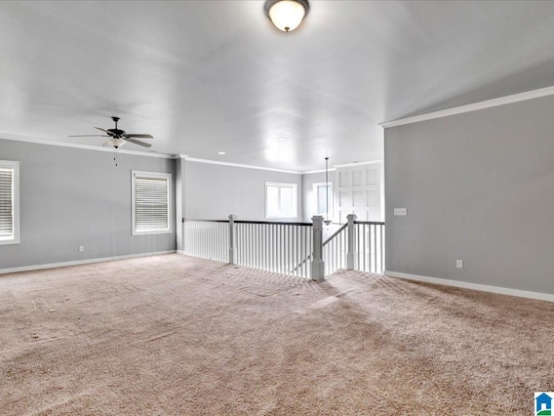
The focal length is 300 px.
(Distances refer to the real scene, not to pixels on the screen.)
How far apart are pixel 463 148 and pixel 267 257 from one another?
371 cm

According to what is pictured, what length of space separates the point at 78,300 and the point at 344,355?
3.59m

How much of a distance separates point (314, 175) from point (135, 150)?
6.08 meters

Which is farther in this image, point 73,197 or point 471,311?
point 73,197

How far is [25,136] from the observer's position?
5813 mm

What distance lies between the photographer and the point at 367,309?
3420mm

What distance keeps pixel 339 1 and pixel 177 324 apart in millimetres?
3184

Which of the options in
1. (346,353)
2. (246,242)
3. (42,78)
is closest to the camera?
(346,353)

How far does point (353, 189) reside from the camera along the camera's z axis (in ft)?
30.5

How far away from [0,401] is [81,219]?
5348mm

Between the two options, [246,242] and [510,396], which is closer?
[510,396]

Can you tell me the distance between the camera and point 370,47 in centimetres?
261

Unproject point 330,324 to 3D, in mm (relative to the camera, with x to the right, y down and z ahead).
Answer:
(541, 1178, 2998)

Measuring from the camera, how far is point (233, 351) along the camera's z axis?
2.49m

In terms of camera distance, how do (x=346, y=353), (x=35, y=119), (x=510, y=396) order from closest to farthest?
(x=510, y=396), (x=346, y=353), (x=35, y=119)

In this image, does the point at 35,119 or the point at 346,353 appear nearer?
the point at 346,353

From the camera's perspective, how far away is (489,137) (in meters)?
3.97

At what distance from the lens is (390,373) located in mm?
2090

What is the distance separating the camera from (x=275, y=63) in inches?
115

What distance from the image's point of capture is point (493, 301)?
11.8 feet

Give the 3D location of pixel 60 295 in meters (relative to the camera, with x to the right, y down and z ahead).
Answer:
(-3.03, 1.23, 4.28)

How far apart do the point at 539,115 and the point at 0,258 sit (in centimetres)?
887

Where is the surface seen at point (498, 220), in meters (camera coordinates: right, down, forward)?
(2.97, 0.16, 3.90)
